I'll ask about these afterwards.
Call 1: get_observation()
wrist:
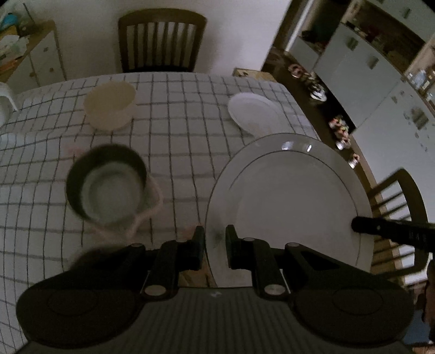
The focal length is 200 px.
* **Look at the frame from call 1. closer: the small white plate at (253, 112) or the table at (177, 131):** The table.
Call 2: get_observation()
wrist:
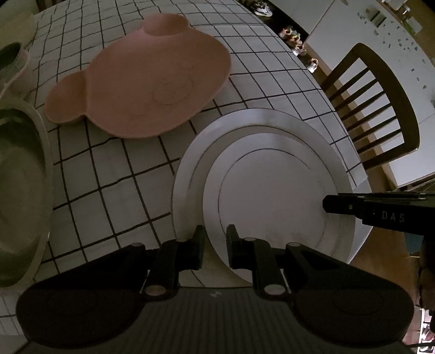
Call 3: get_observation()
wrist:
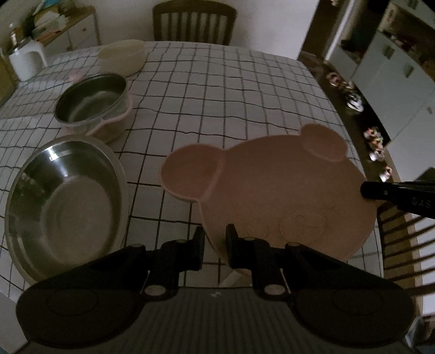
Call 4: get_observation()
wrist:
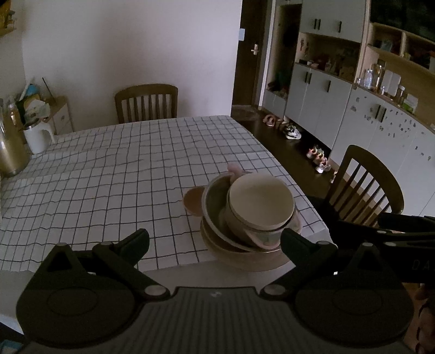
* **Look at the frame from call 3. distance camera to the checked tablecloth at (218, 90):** 15.0 inches.
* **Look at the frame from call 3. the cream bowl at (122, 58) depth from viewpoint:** 12.9 inches.
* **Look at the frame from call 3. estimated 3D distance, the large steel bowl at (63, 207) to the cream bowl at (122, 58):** 12.0 inches.
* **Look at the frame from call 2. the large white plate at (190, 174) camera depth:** 6.9 inches.
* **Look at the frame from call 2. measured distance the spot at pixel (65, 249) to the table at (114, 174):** 3.7 inches.
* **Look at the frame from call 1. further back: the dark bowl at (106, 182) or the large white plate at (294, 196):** The dark bowl.
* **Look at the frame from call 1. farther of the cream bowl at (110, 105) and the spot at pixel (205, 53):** The spot at pixel (205, 53).
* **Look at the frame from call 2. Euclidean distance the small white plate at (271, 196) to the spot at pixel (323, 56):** 79.2 inches.
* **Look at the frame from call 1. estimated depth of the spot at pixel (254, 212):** 7.0 inches.
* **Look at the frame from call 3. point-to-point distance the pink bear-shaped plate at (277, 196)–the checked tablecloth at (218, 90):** 10.7 inches.
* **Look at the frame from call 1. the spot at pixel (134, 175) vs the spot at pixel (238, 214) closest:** The spot at pixel (238, 214).
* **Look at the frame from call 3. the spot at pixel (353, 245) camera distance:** 6.0 inches.
